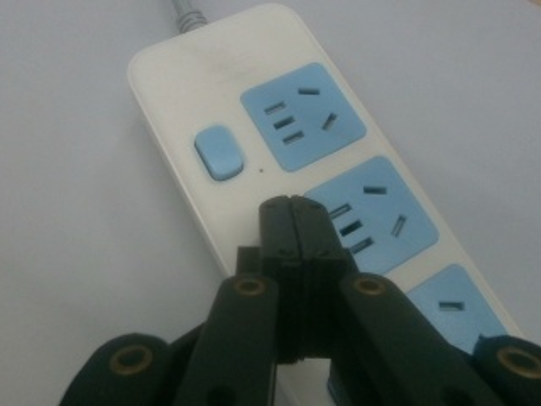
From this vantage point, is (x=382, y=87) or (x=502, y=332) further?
(x=382, y=87)

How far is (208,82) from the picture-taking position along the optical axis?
12.8 centimetres

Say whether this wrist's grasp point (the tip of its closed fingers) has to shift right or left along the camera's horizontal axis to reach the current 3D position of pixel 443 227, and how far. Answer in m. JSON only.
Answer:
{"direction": "right", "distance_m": 0.051}

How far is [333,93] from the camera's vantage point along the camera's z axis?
132mm

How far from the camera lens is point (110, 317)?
129mm

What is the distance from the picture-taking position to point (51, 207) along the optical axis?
5.42 inches

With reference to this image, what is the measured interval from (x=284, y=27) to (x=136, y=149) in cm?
7.6

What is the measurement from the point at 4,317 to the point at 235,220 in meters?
0.090

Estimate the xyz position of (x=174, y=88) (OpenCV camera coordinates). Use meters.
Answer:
(-0.033, -0.040, 0.126)

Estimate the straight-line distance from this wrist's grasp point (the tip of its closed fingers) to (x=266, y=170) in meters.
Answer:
0.020

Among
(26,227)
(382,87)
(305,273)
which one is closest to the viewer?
(305,273)

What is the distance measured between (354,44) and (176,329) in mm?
150

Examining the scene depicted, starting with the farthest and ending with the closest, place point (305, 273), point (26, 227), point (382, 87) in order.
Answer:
1. point (382, 87)
2. point (26, 227)
3. point (305, 273)

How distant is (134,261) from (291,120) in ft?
0.253

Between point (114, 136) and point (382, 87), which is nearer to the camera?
point (114, 136)

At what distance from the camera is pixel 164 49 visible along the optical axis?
5.17 inches

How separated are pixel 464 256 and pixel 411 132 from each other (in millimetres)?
68

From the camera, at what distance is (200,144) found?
11.9 centimetres

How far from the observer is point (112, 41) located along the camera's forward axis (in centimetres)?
16.3

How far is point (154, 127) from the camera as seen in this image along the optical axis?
0.398 feet

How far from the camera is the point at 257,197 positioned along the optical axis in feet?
0.383

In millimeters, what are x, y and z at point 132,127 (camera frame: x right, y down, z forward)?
(-58, -32, 151)

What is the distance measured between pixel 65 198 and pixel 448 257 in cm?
13.9

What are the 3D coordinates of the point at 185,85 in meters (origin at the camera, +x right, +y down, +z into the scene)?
(-0.030, -0.041, 0.127)

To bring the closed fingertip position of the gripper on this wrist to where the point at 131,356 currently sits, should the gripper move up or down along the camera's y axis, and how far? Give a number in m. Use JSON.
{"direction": "down", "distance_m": 0.018}

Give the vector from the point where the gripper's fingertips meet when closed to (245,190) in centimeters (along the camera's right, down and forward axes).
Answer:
(-1.2, -1.1, 0.4)

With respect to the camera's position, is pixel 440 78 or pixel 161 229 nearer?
pixel 161 229
